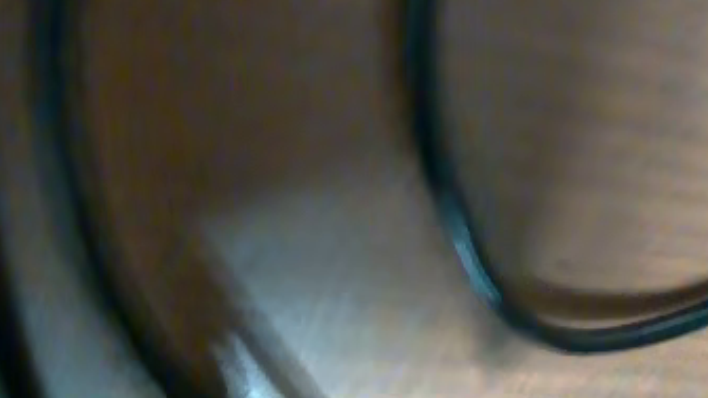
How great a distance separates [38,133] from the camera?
0.073m

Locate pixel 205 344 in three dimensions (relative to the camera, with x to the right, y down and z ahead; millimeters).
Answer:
(-19, 19, 91)

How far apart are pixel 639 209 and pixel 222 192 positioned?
0.062m

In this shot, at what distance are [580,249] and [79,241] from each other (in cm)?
7.0

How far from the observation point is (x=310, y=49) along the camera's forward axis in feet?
0.254

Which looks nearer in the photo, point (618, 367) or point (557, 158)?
point (557, 158)

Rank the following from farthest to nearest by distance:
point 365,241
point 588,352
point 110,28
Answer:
point 588,352 → point 365,241 → point 110,28

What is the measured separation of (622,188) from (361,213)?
4.0 centimetres

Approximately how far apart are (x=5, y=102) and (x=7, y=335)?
2.9 cm

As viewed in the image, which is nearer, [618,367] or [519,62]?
[519,62]

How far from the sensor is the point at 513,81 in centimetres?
8.6

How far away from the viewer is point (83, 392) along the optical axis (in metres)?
0.089

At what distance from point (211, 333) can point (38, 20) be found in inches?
1.71

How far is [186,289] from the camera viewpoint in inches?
3.40

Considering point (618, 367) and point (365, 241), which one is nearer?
point (365, 241)

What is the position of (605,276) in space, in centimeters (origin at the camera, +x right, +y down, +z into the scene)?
(4.0, 1.2, 10.6)

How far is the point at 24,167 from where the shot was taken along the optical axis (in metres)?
0.074

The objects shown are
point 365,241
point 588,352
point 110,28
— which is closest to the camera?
point 110,28

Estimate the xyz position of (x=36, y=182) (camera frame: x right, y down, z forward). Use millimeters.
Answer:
(-34, -2, 75)

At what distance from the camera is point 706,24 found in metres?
0.091

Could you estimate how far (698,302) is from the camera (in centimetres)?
11.5

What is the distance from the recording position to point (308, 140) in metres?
0.082
